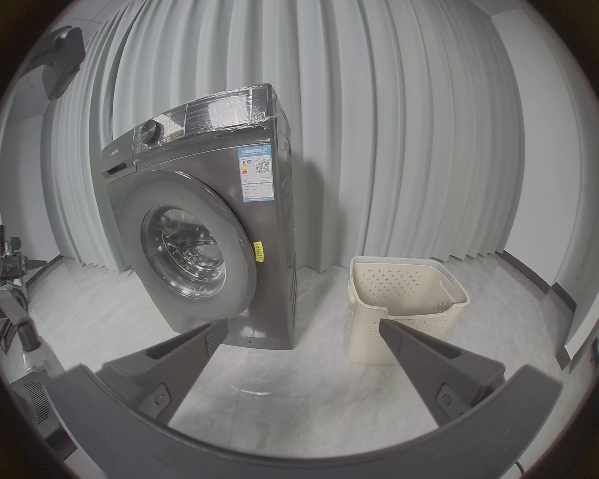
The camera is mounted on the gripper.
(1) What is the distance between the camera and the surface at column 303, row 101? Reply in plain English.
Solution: The z-distance from the camera to the surface at column 303, row 101 is 27.1 inches.
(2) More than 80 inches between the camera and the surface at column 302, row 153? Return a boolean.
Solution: false
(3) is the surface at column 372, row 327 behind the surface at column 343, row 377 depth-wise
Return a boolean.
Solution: false
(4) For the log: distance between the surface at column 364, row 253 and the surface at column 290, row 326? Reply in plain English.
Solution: The direct distance between the surface at column 364, row 253 and the surface at column 290, row 326 works out to 28.6 inches.
